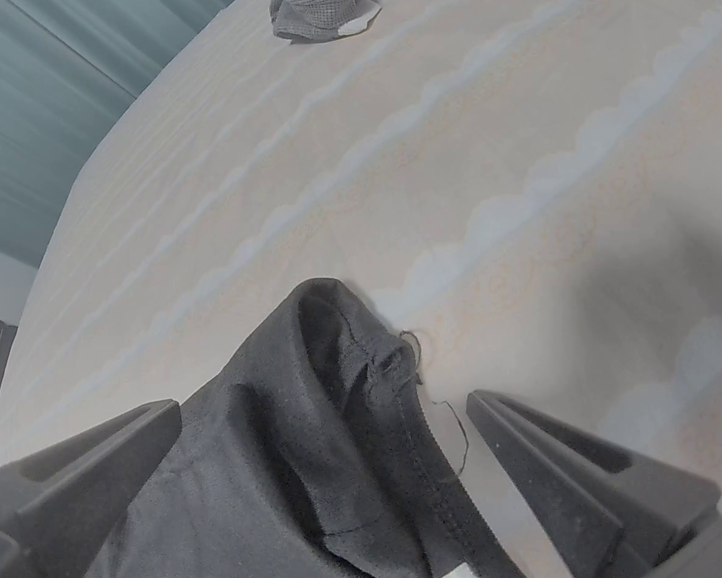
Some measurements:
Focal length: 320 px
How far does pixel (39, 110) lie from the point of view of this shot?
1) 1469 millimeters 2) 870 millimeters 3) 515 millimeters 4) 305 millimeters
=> 2)
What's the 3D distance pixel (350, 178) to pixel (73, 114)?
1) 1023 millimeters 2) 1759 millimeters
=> 2)
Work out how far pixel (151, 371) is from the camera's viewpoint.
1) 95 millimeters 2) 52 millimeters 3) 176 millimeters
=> 3)
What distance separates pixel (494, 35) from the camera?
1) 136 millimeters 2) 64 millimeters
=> 1)
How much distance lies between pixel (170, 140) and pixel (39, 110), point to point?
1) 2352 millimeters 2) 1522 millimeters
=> 2)
